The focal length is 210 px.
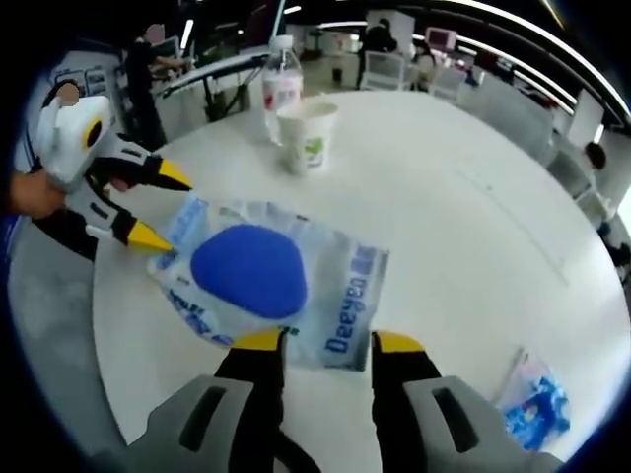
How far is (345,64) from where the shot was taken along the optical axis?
9.348 ft

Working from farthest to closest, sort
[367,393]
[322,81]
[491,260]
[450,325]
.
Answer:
[322,81] > [491,260] > [450,325] > [367,393]

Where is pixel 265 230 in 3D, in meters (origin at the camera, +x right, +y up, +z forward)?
(-0.053, 0.009, 0.185)

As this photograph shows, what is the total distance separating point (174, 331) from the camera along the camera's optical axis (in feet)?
0.431

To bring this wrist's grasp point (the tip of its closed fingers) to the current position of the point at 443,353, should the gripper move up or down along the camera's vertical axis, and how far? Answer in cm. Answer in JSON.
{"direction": "down", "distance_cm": 3.5}

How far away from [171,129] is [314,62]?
3.774m

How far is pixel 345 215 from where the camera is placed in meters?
0.212

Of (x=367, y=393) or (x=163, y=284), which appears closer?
(x=367, y=393)

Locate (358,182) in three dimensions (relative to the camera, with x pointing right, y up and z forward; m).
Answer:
(0.041, 0.070, 0.247)

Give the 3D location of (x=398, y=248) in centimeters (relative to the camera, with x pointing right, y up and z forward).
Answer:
(7.0, -0.9, 18.9)

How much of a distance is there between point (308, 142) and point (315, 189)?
0.182 ft

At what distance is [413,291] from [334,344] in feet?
0.266

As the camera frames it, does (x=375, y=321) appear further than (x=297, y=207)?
No

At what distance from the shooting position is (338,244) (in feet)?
0.589

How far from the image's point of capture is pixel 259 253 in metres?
0.168

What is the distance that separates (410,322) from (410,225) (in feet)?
0.341

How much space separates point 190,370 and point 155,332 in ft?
0.172

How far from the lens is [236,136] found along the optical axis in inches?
13.10

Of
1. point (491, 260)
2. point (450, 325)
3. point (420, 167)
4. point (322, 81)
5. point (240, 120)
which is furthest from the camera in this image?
point (322, 81)

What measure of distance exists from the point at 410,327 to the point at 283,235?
0.133 metres

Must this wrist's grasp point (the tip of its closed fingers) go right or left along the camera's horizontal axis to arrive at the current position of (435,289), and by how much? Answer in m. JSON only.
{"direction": "right", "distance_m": 0.087}

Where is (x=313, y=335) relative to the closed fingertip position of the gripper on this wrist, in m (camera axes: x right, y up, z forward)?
(-0.019, -0.010, 0.005)

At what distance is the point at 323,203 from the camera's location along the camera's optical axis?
0.223m

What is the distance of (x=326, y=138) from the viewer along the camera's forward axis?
21.5 cm

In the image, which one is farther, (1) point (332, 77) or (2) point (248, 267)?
(1) point (332, 77)

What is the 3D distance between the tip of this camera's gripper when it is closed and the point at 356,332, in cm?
1.4

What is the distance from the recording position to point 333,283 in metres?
0.156
